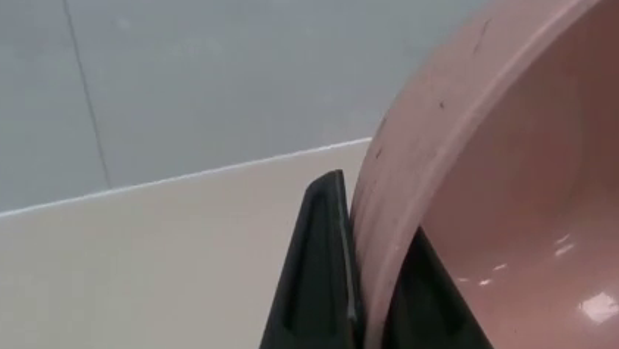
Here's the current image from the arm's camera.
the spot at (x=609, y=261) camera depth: 15.1 centimeters
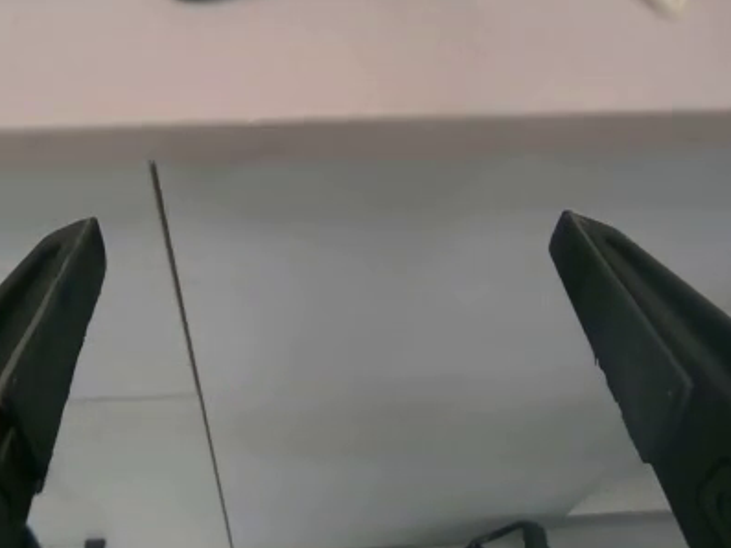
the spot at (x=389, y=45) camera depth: 25.1 centimeters
